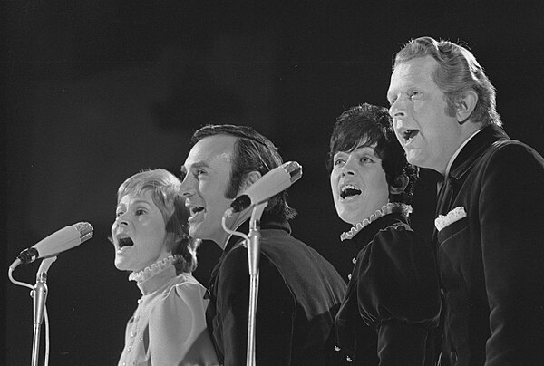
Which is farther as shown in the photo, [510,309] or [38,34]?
[38,34]

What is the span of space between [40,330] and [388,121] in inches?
70.6

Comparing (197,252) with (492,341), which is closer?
(492,341)

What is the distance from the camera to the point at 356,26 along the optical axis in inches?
277

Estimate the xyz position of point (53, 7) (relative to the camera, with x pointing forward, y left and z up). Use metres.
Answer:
(7.65, 0.88, 0.70)

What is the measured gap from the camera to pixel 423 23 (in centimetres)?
683

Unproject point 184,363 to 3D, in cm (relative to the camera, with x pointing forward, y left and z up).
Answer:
(646, 30, -61)

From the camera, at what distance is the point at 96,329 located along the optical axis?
7.22m

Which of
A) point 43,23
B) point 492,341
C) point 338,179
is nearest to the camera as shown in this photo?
point 492,341

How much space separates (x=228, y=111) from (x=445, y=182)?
4.74 feet

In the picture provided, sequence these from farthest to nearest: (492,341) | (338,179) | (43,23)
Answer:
1. (43,23)
2. (338,179)
3. (492,341)

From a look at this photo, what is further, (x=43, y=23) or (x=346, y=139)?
(x=43, y=23)

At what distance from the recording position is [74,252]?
7.36m

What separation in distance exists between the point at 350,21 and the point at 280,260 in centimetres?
112

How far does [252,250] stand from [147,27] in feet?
6.81

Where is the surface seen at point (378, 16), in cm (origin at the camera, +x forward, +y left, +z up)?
(698, -39, 61)

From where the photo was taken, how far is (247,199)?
17.9 ft

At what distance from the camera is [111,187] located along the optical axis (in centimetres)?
735

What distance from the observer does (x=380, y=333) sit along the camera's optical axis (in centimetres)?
566

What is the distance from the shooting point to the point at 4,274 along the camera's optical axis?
24.9 feet

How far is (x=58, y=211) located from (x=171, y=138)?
0.61 m

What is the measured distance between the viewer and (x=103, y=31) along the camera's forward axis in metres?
7.54

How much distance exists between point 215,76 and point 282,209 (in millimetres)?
824
